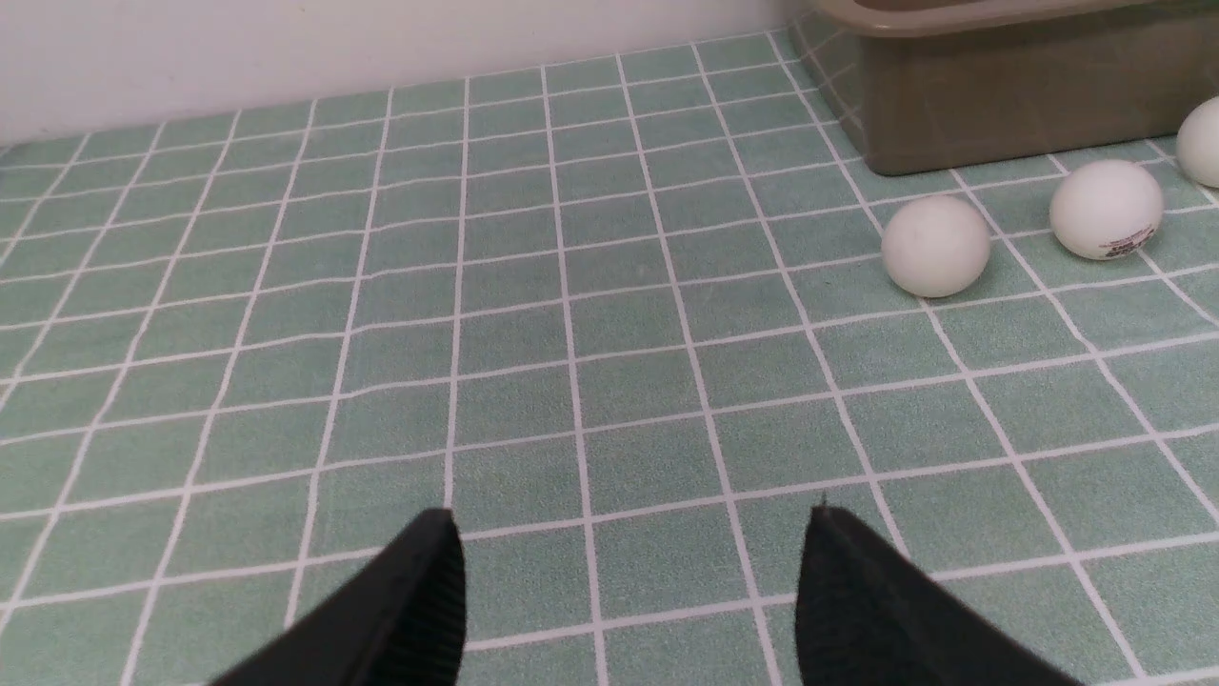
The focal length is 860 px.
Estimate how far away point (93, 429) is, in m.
0.341
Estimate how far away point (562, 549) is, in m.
0.281
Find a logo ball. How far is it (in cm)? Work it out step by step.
Location: (1106, 210)
Endpoints: (1081, 165), (1131, 252)
Span in the image = sqrt((1131 - 1081)^2 + (252 - 165)^2) = 100 px
Real span: about 4.0 cm
Depth = focal length * real span / span in the image = 860 * 4.0 / 100 = 34.4 cm
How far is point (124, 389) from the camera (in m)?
0.358
